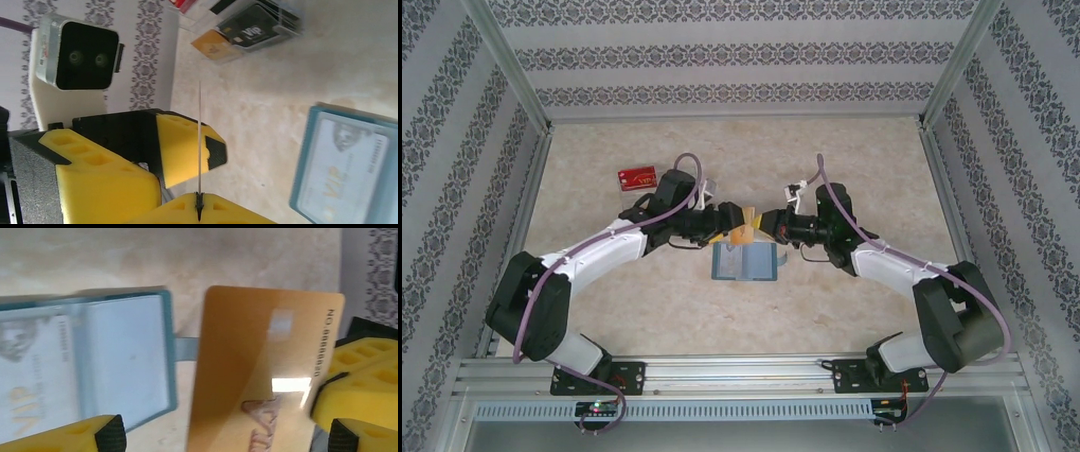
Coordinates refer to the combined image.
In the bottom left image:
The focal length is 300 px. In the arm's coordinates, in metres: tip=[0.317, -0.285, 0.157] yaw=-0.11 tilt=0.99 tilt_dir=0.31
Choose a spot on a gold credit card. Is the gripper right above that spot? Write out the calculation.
Gold credit card: at (253, 387)
Where the gripper would land: (227, 431)
Gap right in the picture ~ 0.006 m
Gap up in the picture ~ 0.014 m
Picture right, in the arm's axes = (cos(yaw), sin(yaw)) = (cos(-0.11), sin(-0.11)) = (0.994, -0.110)
Picture up, in the arm's axes = (-sin(yaw), cos(yaw)) = (0.110, 0.994)
Move = gap right * picture right + gap up * picture up = 0.006 * (0.994, -0.110) + 0.014 * (0.110, 0.994) = (0.008, 0.013) m
Target = tip + move = (0.317, -0.285) + (0.008, 0.013) = (0.325, -0.272) m
Length of the move = sqrt(0.008**2 + 0.013**2) = 0.015 m
Lined up (within 0.02 m)? 0.015 < 0.02, so yes
